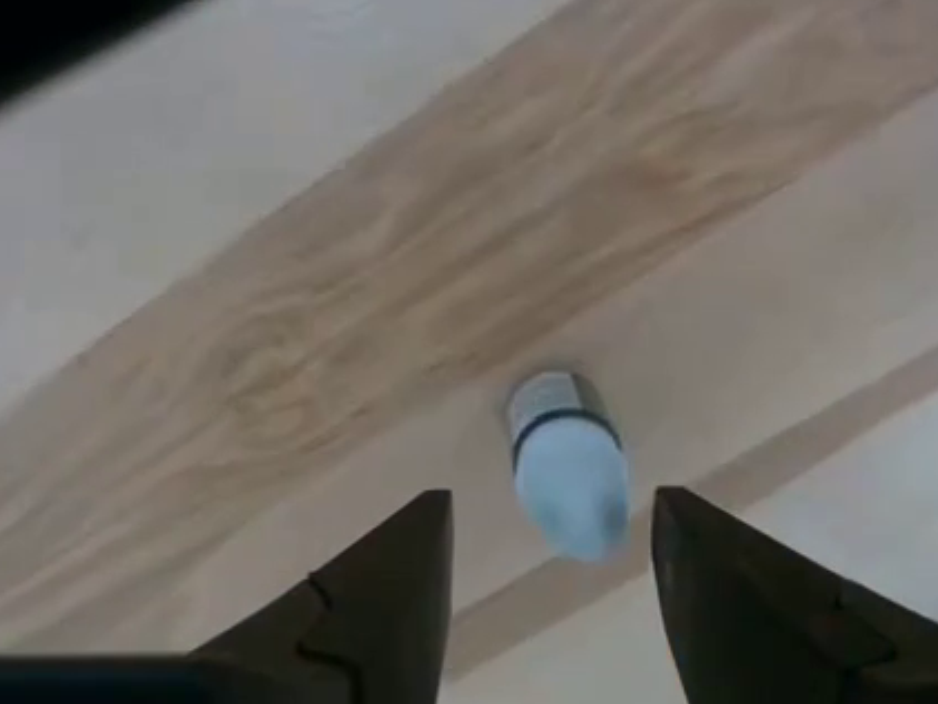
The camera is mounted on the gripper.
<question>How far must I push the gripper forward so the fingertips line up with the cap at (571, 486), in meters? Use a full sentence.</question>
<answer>The forward offset of the cap at (571, 486) from the gripper's fingertips along the tool axis is 0.010 m.</answer>
